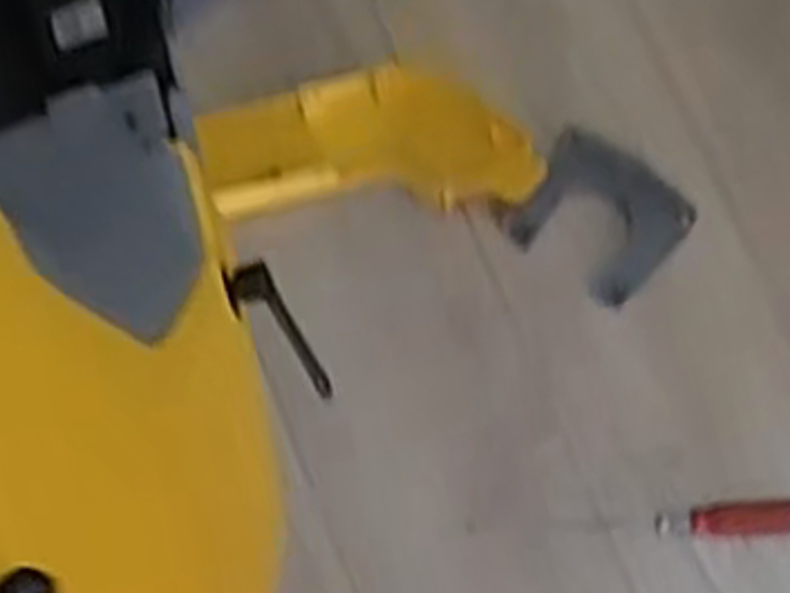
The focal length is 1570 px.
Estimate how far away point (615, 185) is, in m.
1.253
